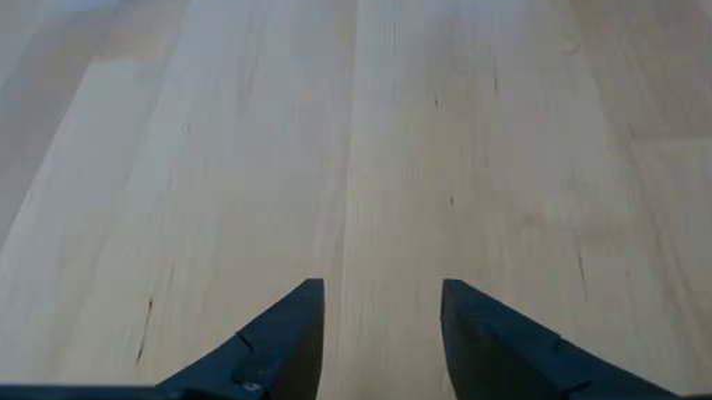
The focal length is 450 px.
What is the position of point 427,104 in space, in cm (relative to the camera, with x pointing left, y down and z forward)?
(-2.8, -3.8, 18.2)

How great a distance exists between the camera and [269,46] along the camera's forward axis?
0.214 meters

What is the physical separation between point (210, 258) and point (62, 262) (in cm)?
5.9

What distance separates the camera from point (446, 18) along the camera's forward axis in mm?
208

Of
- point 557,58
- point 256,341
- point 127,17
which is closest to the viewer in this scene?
point 256,341

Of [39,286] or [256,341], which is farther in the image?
[39,286]

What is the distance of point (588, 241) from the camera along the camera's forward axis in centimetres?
14.2

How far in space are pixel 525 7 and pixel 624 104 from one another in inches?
2.58

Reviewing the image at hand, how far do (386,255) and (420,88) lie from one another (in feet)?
0.247

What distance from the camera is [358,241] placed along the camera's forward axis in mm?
152

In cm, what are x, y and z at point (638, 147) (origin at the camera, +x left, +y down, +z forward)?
(-9.6, -1.8, 15.8)

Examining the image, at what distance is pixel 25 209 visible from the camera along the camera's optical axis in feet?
0.590

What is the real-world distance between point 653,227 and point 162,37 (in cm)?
22.9

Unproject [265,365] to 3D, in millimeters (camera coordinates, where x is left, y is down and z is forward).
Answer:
(13, 24, 63)

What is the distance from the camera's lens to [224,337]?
5.49 inches

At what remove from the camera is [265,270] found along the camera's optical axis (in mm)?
151

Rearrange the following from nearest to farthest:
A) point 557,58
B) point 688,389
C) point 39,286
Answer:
point 688,389
point 39,286
point 557,58

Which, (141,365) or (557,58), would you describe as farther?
(557,58)

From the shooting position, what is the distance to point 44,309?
0.502 feet

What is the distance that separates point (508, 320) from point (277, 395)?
4.5 cm

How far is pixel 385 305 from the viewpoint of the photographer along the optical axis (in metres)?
0.139

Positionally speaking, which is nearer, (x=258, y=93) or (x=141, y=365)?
(x=141, y=365)

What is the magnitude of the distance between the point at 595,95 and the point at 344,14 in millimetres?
116
